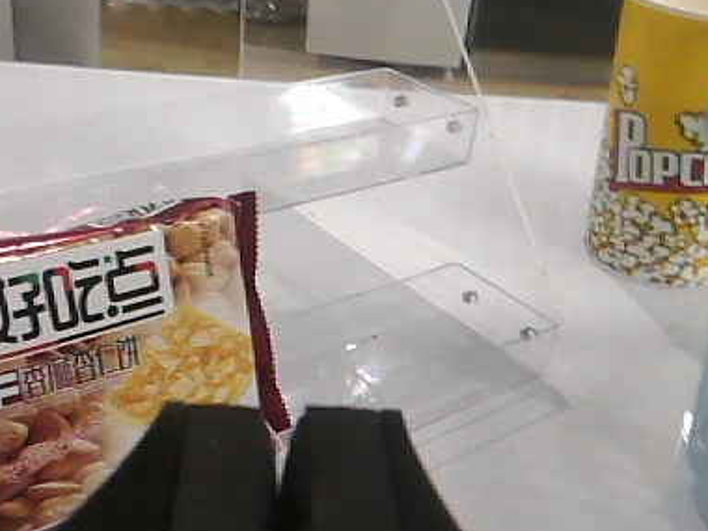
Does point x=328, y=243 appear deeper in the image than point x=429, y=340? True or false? True.
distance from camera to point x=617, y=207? 61.7 cm.
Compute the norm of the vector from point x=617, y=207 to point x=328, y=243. 19.2 cm.
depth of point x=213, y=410 10.9 cm.
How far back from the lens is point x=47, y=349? 32.8 cm.
